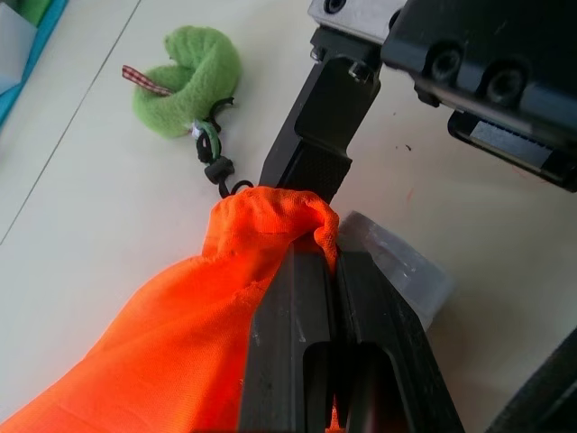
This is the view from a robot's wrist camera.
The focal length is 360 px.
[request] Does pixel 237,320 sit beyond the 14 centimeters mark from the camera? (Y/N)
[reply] N
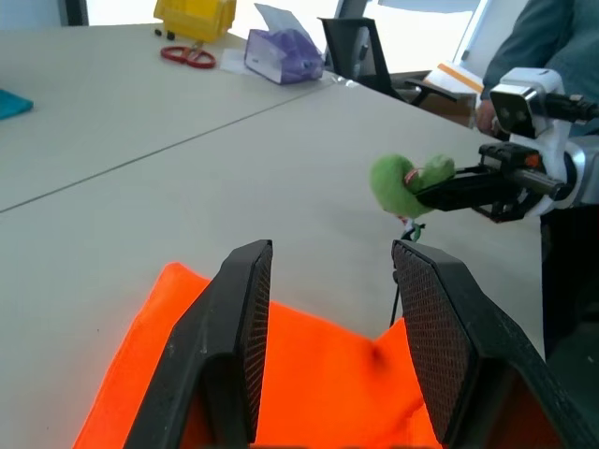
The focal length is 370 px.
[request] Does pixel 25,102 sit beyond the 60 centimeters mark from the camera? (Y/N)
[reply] N
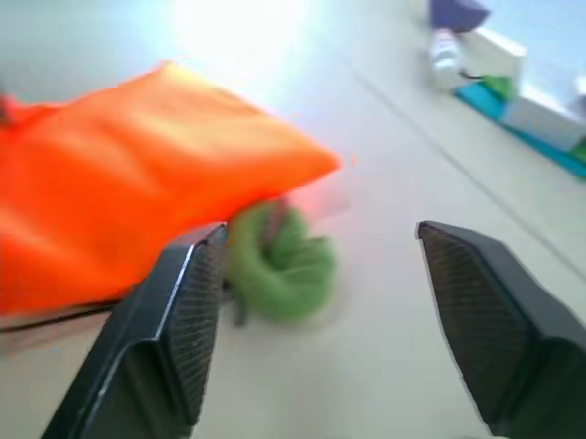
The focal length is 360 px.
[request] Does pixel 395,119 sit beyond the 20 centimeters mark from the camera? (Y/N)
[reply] Y
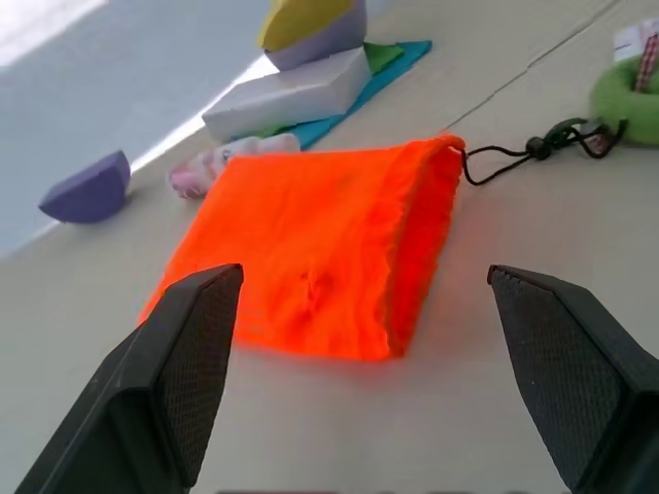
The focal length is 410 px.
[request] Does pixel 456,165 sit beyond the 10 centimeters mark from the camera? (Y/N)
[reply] Y
